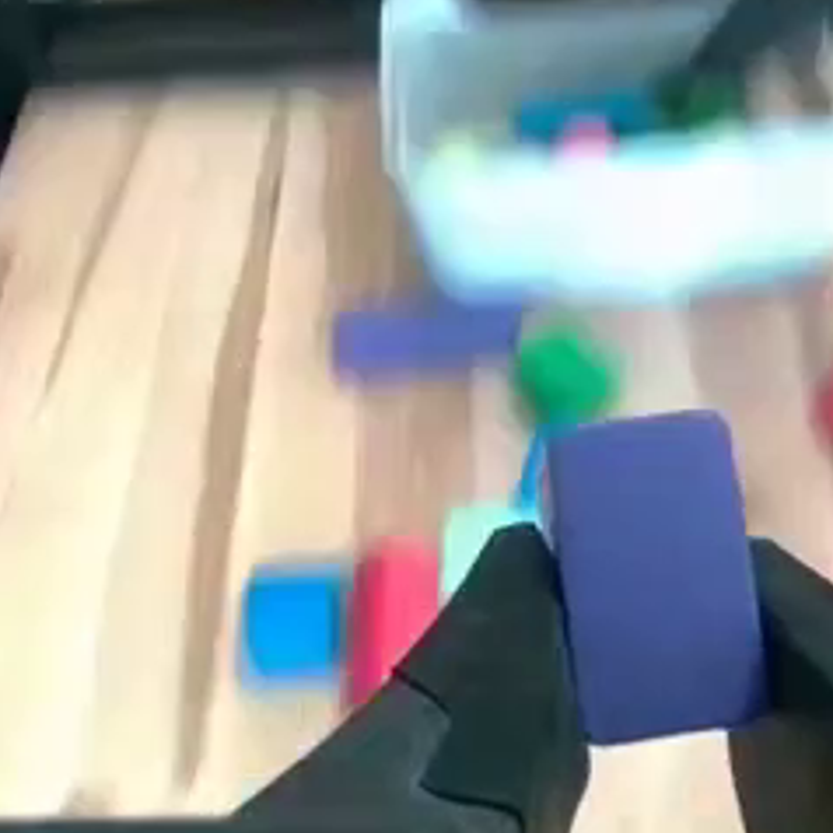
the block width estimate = 0.015 meters.
